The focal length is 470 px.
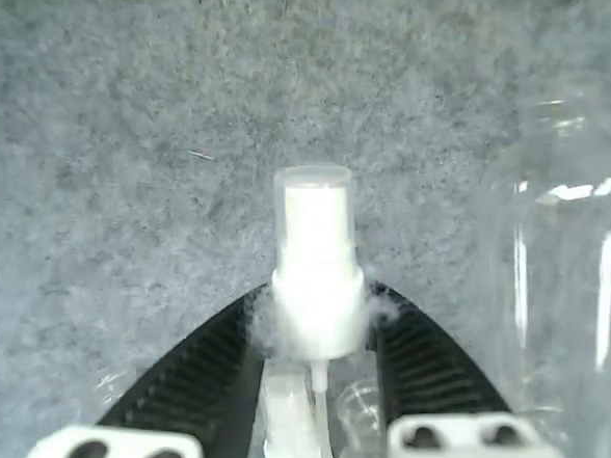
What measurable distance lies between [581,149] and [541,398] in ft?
0.28

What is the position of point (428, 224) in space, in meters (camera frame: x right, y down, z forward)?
(0.039, -0.001, 0.150)

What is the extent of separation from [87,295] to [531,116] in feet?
0.50

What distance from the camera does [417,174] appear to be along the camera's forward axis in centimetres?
14.7

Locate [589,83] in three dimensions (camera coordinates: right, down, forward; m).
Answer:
(0.084, -0.043, 0.140)

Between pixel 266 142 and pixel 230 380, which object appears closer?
pixel 230 380

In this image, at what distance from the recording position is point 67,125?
5.76 inches

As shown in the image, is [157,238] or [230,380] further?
[157,238]

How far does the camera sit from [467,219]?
0.15 metres

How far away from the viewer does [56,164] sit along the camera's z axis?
0.15 meters

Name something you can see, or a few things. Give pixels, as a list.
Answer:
- clear bottle (562, 251)

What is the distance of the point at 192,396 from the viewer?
0.09m

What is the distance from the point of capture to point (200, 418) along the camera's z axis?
0.09m

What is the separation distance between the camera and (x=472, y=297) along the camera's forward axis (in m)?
0.16

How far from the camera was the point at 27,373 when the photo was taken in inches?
6.57

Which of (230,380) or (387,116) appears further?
(387,116)

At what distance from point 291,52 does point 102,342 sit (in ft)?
0.38

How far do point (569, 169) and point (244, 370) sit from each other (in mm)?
115
